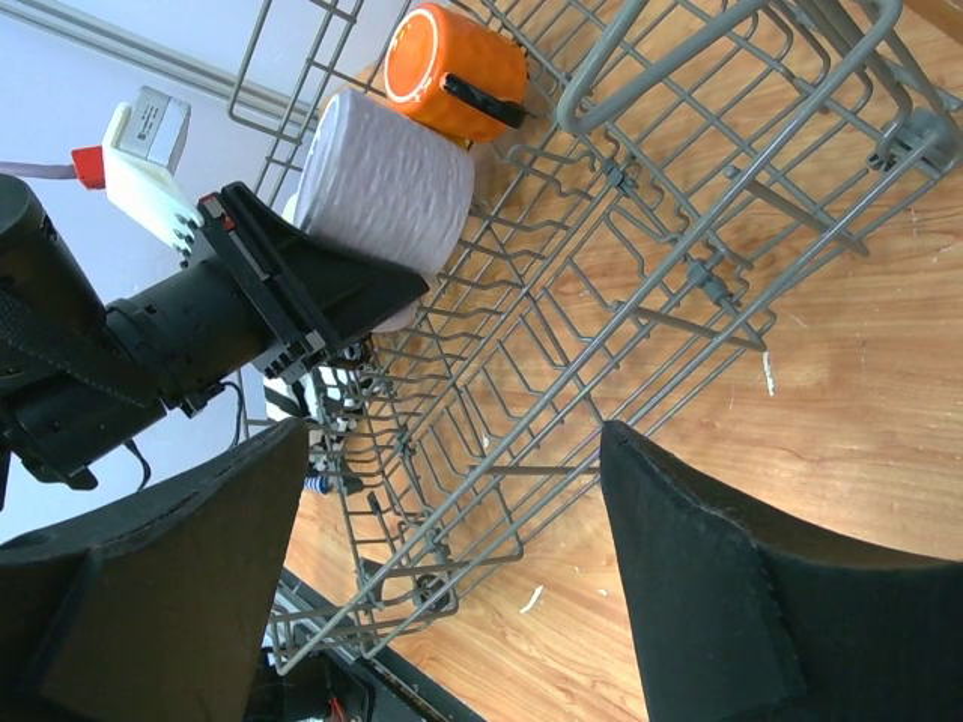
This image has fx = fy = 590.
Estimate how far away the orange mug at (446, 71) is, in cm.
47.6
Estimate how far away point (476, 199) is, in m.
0.551
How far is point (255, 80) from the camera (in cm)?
88.3
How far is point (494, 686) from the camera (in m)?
0.478
